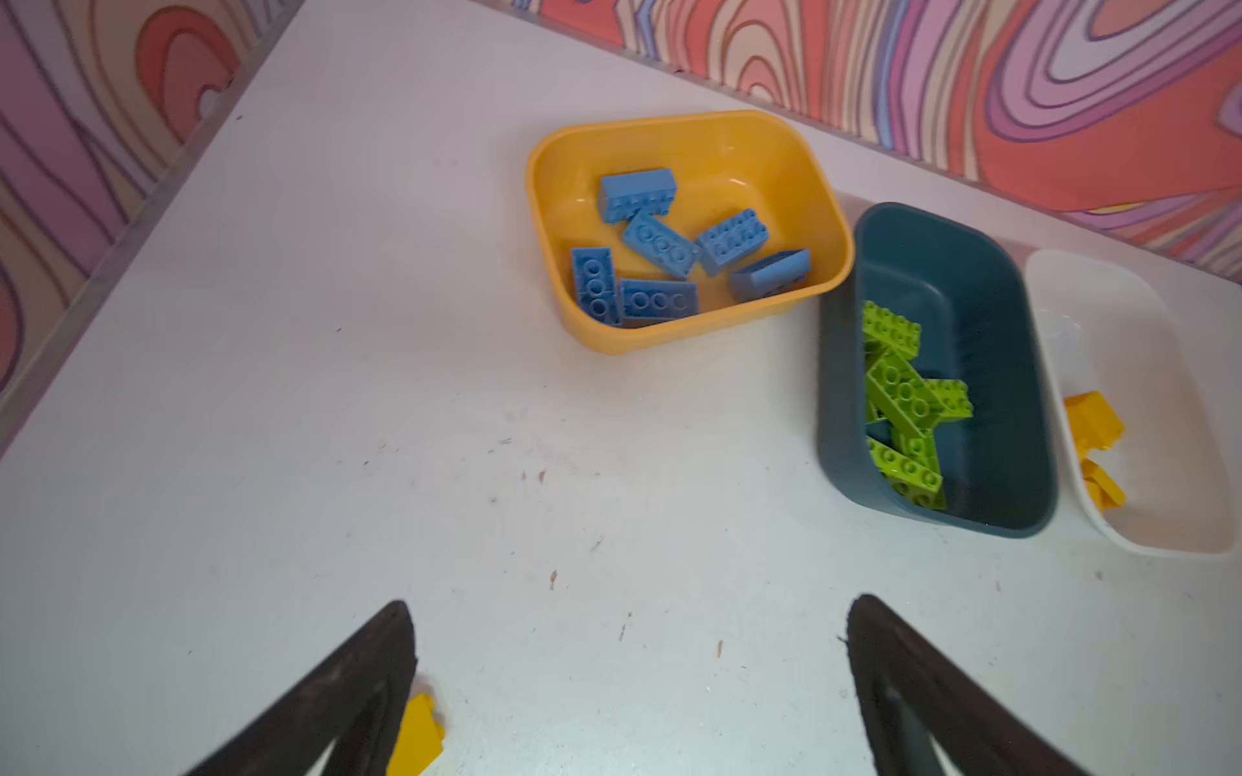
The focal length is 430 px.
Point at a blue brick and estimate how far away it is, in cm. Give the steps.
Position in the image: (631, 192)
Opposite edges: (598, 201), (676, 191)
Size in pixels = sqrt((676 - 598)**2 + (201 - 191)**2) = 79 px
Actual size ~ 6.8 cm
Depth = focal length * actual size / size in pixels = 430 * 6.8 / 79 = 37.0 cm
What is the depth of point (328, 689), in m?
0.070
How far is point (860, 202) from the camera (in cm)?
45.9
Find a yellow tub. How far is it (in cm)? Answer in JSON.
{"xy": [739, 160], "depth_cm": 40.1}
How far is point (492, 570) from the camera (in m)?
0.284
